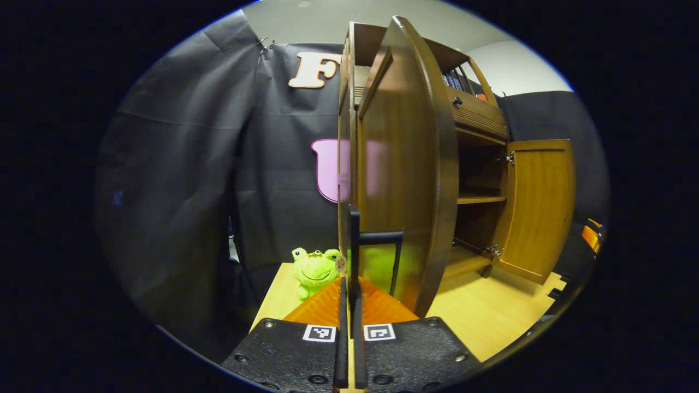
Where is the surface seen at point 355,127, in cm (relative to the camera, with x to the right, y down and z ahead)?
(1.2, -15.8, 31.0)

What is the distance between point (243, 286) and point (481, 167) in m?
1.077

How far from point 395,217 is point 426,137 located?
8.3 centimetres

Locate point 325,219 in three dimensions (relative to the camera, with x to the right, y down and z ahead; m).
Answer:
(-0.095, 0.090, 0.701)

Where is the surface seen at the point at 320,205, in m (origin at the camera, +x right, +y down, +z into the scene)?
(-0.115, 0.024, 0.686)

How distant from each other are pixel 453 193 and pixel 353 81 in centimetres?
34.2

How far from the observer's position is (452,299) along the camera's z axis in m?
0.410

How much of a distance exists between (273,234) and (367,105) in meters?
0.622

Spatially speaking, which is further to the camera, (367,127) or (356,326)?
(367,127)

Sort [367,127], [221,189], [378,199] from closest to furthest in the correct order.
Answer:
1. [378,199]
2. [367,127]
3. [221,189]

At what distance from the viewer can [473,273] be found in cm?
53.5

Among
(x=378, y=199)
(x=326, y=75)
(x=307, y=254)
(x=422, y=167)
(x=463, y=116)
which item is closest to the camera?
(x=422, y=167)

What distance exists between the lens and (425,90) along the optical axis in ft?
0.268

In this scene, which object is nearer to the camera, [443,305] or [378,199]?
[378,199]

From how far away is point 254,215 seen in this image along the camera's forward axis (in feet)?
1.884

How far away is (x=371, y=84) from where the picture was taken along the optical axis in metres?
0.190

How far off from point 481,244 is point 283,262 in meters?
0.840

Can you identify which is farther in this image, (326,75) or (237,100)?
(326,75)

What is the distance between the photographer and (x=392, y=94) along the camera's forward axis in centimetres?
13.6

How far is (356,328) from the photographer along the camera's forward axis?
2.52 inches

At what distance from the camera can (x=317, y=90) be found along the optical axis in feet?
1.975

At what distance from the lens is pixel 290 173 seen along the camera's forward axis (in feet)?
2.086

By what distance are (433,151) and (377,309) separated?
0.355ft
